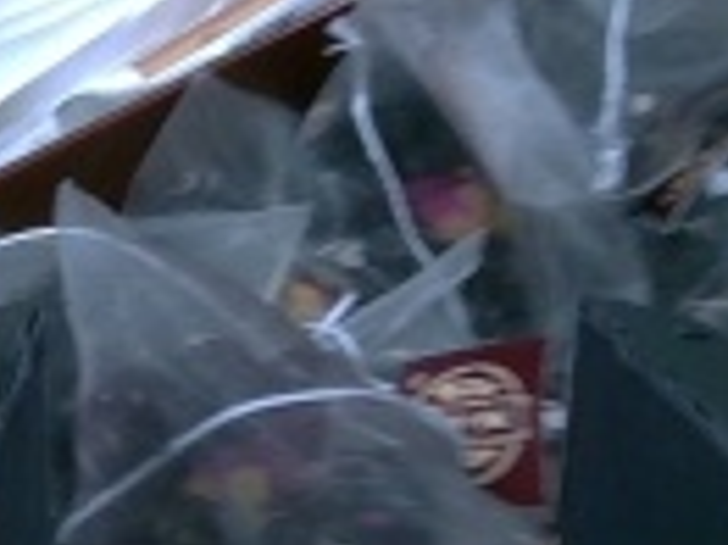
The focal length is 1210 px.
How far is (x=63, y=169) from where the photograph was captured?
0.152 m

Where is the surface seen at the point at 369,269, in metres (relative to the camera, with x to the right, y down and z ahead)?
(0.000, 0.000, 0.156)

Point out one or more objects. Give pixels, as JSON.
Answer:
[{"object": "clear pyramid tea bag", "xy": [252, 486]}]

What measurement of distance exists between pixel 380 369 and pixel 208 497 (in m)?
0.035

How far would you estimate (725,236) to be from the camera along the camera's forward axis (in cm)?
14.7

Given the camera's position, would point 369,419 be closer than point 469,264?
Yes

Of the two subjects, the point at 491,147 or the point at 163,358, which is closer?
the point at 163,358

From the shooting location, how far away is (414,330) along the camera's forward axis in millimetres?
153

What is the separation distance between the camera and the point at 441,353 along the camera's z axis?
0.151 metres

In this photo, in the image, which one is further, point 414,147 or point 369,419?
point 414,147

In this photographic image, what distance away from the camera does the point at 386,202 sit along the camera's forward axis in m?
0.157

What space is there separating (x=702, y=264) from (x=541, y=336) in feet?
0.067

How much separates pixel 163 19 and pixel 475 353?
0.060 m

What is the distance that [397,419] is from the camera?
0.412ft

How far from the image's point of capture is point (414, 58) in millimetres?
154

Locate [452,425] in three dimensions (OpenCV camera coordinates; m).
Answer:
(0.009, 0.017, 0.136)

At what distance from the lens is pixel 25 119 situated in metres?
0.154

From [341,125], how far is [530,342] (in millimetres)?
36
